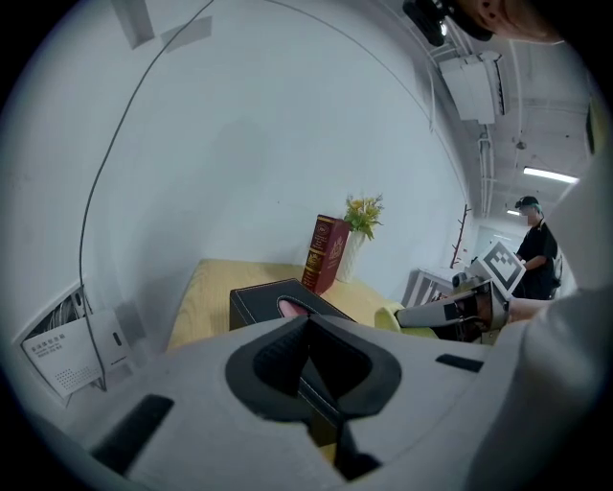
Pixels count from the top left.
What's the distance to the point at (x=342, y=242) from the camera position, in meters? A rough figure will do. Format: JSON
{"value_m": 0.43}
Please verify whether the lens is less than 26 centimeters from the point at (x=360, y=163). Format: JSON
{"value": false}
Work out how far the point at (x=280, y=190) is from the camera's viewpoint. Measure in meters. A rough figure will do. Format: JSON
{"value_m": 0.49}
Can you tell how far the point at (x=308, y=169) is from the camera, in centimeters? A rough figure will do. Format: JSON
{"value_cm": 51}
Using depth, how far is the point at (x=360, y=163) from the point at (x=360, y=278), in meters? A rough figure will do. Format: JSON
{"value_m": 0.62}
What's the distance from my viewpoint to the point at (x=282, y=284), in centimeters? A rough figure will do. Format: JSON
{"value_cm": 24}
